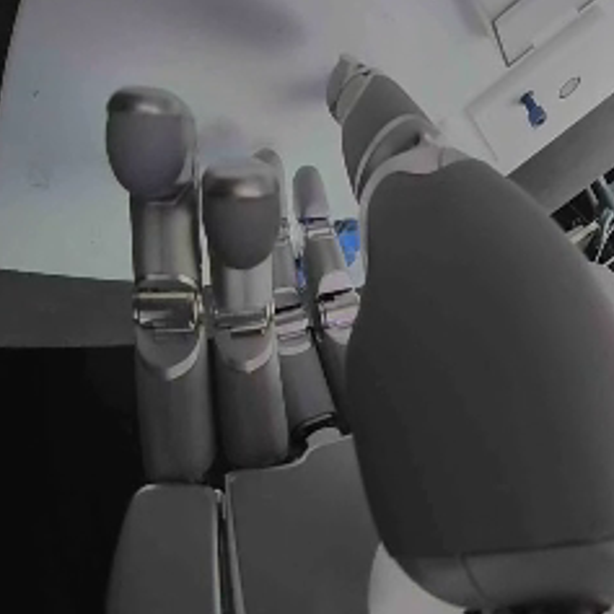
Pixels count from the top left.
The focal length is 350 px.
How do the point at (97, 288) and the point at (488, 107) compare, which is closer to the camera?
The point at (488, 107)
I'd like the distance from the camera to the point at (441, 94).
Approximately 17.6 cm
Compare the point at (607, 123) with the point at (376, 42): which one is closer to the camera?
The point at (376, 42)
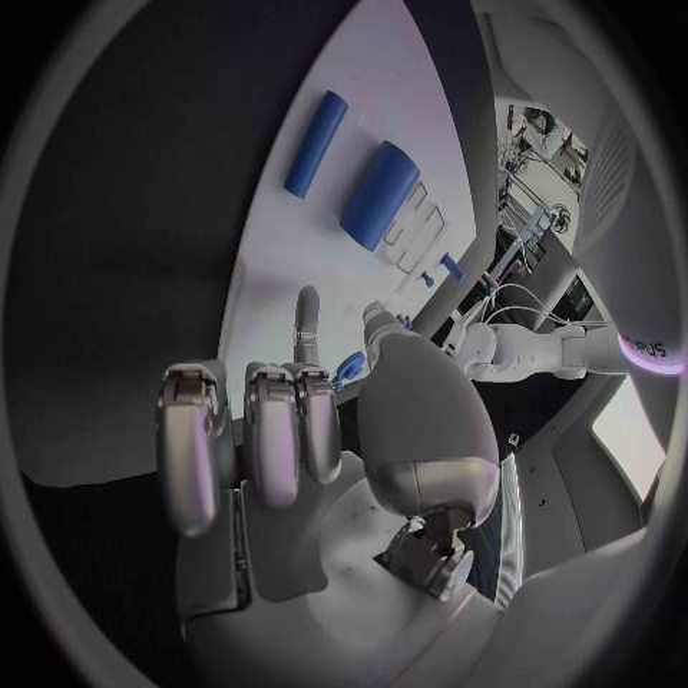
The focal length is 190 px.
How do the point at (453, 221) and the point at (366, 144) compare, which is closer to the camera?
The point at (366, 144)
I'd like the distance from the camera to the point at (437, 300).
Approximately 43.9 cm
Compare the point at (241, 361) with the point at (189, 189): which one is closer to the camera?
The point at (189, 189)
